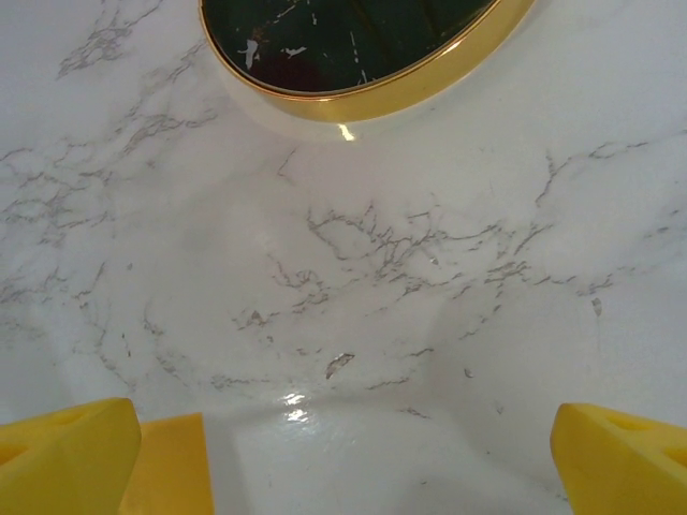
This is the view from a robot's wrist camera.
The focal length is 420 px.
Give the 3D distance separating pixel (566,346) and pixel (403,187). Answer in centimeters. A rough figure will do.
I get 8 cm.
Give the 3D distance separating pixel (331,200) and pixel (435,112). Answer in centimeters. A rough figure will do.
I get 5 cm.
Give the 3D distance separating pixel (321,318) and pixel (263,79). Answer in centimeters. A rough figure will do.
I get 10 cm.
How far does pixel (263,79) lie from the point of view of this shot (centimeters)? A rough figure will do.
I'd say 17 cm.
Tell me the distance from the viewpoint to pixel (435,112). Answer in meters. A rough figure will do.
0.16 m.
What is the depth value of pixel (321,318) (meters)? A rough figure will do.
Estimated at 0.17 m.
